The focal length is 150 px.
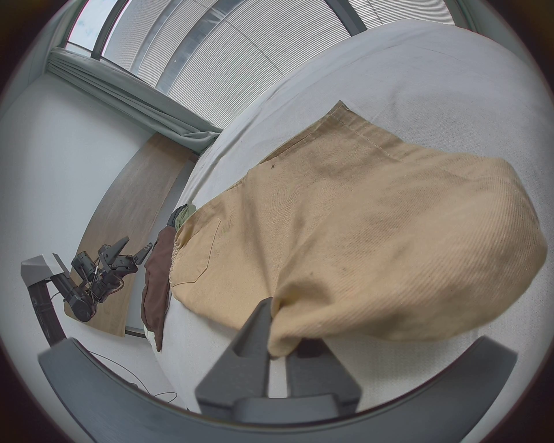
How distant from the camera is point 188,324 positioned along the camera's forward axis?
0.761 feet

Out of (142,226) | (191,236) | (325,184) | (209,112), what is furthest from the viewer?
(209,112)

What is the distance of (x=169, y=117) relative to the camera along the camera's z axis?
863mm

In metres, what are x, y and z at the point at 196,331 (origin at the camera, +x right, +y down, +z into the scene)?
(-0.138, 0.191, 0.206)

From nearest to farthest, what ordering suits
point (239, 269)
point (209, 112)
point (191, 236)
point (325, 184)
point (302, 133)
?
point (325, 184) < point (239, 269) < point (302, 133) < point (191, 236) < point (209, 112)

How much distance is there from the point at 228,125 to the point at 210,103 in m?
0.235

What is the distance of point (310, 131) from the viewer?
189 mm

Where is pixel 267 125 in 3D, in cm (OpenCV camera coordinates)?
(-2.3, -26.8, 37.0)

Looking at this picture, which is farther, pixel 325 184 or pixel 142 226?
pixel 142 226

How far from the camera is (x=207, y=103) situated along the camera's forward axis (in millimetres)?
907

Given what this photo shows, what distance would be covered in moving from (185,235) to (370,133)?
1.226 feet

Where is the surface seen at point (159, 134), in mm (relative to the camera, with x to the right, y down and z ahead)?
(-1013, -762, 986)

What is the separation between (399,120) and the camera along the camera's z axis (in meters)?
0.114

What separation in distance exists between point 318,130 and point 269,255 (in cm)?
17.3

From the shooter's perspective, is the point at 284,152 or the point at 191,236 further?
the point at 191,236

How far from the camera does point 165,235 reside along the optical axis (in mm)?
487

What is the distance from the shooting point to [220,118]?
102.9 cm

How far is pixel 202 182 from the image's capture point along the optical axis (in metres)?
0.573

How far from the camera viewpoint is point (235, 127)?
733 millimetres

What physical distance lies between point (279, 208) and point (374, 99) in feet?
0.676

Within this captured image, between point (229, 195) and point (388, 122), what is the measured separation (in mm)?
254

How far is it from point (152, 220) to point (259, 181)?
100.2 centimetres

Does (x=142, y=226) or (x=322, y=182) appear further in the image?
(x=142, y=226)
